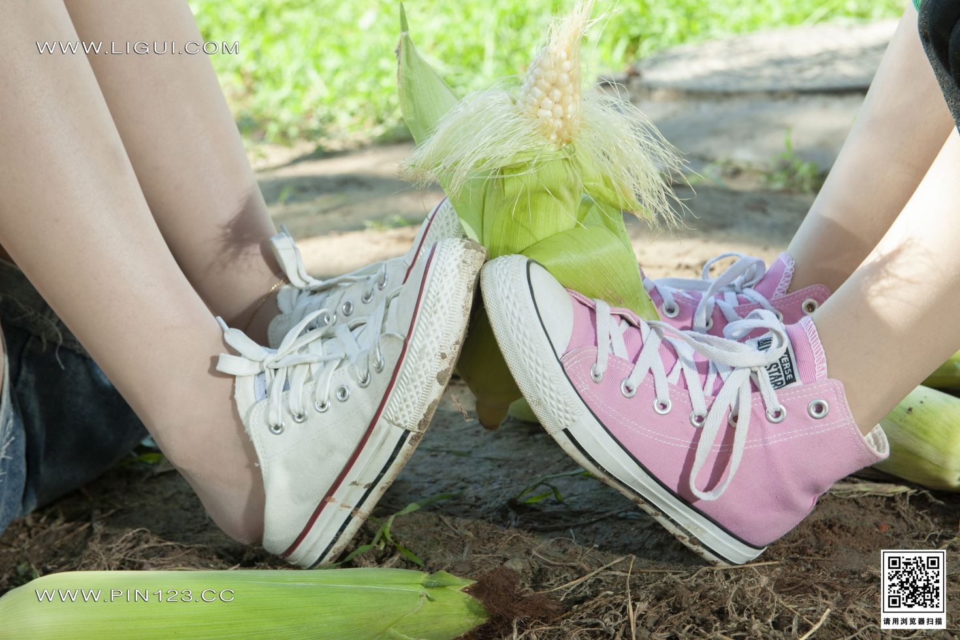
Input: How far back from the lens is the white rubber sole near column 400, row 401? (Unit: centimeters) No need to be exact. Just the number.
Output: 84
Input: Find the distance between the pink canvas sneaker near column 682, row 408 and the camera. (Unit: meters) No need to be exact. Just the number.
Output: 0.85
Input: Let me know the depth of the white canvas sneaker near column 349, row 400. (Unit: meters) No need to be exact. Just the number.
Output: 0.86
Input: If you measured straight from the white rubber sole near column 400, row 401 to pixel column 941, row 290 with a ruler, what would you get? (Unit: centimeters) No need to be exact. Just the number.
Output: 33
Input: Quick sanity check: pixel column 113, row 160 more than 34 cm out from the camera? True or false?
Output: true
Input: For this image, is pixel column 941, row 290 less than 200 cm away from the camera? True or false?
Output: true
